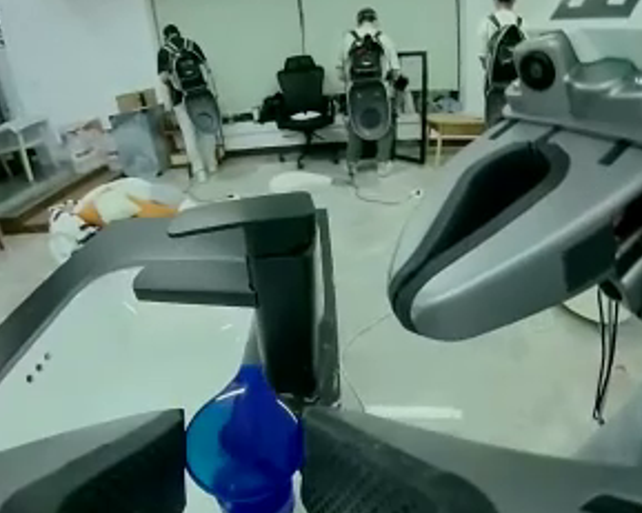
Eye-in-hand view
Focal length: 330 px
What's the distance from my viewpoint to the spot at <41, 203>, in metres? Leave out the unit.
2.590
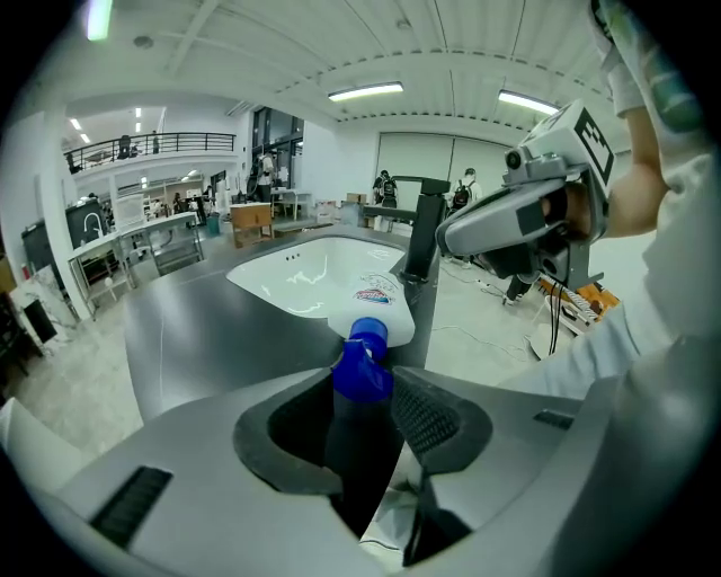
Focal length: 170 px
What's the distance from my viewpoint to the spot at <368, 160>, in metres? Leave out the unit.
3.695
